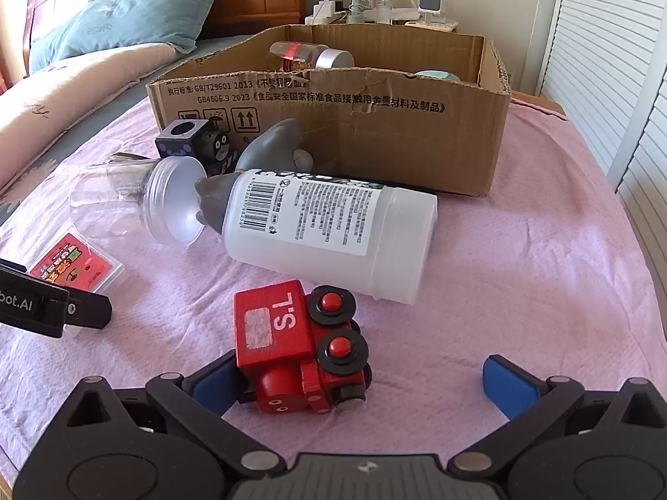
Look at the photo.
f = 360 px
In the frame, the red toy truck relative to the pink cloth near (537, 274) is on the left.
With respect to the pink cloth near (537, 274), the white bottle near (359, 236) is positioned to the left in the frame.
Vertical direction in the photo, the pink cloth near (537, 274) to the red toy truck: down.
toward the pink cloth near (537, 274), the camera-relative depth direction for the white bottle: farther
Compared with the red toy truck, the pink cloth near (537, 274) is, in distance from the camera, farther.
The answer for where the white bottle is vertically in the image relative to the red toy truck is up.
